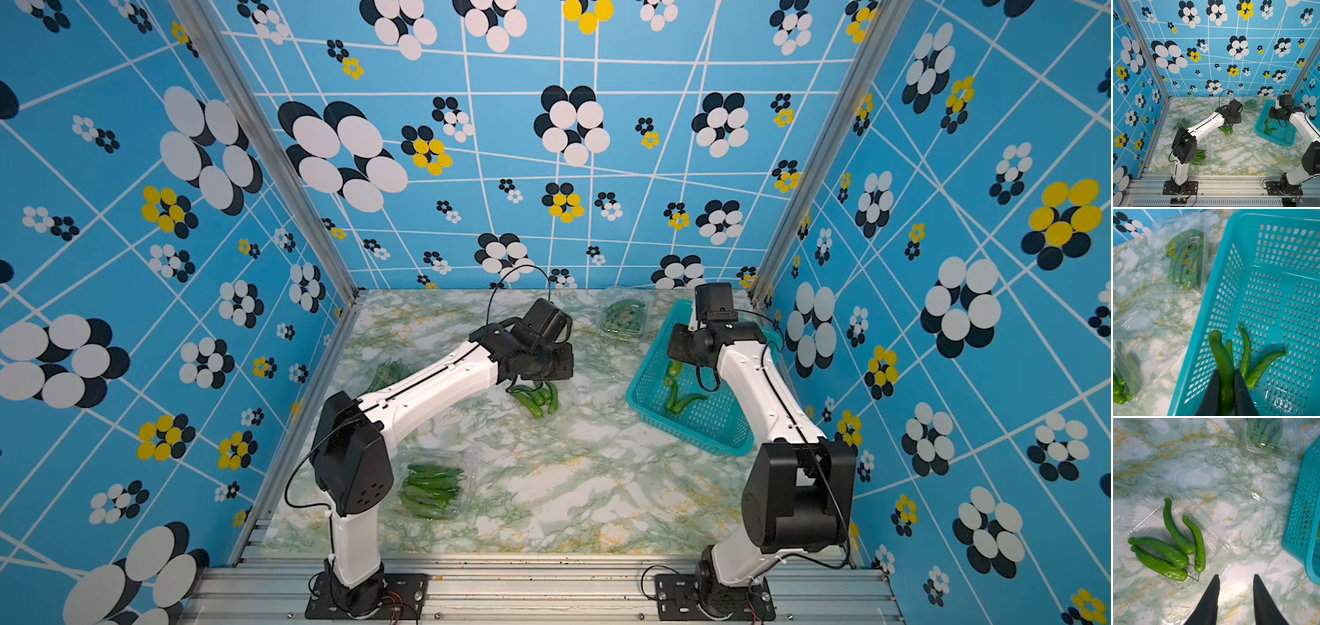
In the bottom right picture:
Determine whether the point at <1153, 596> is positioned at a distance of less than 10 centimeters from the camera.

no

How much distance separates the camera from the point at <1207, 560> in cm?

24.5

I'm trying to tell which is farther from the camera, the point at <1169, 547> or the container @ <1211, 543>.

container @ <1211, 543>

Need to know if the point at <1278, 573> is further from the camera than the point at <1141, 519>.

yes

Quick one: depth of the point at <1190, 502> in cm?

24.2

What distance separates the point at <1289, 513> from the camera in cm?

28.0

